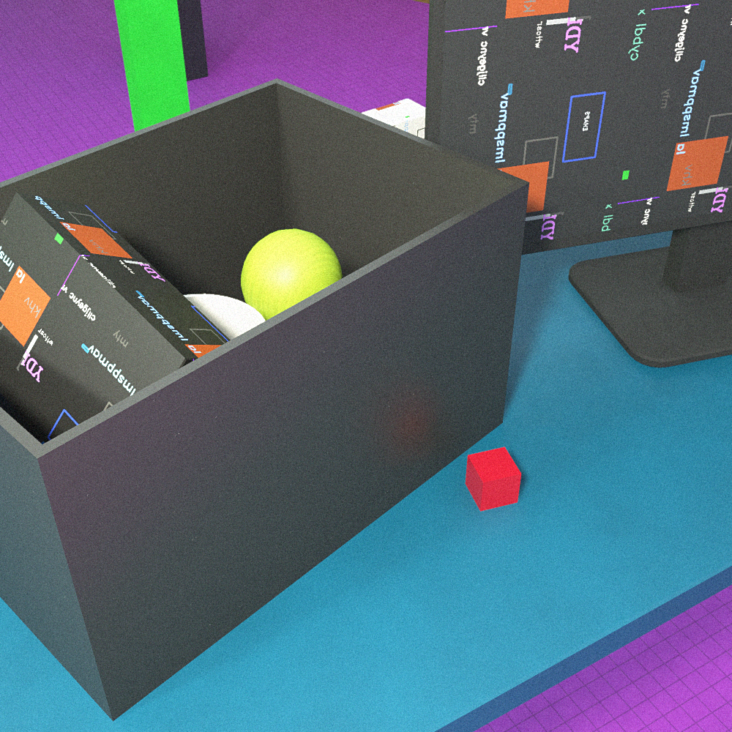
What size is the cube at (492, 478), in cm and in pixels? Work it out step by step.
True size ≈ 4.2 cm
Endpoints: (486, 451), (499, 506)
Apparent size = √((499 − 486)² + (506 − 451)²) = 57 px
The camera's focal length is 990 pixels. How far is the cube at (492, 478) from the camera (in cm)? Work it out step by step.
Depth = focal length × true size ÷ apparent size = 990 × 4.2 ÷ 57 = 72.9 cm
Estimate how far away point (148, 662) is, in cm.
59.9
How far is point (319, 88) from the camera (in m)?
3.582
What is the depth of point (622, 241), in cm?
103.4
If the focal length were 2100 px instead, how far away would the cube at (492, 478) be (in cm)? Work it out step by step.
Depth = focal length × true size ÷ apparent size = 2100 × 4.2 ÷ 57 = 154.7 cm
